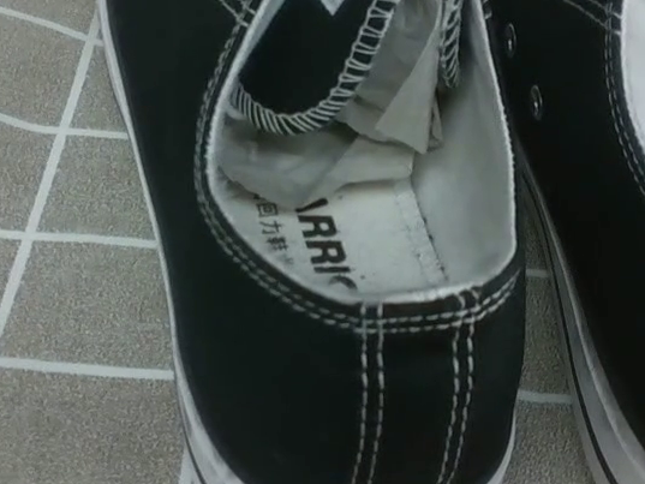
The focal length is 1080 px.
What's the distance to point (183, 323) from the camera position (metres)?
0.221 metres
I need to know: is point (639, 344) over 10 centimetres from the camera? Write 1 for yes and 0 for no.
1
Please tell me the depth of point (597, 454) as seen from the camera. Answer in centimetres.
24.4 centimetres
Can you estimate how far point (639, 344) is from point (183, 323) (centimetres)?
9.3 centimetres
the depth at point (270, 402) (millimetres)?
195 millimetres
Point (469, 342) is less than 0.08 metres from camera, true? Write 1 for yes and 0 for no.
0
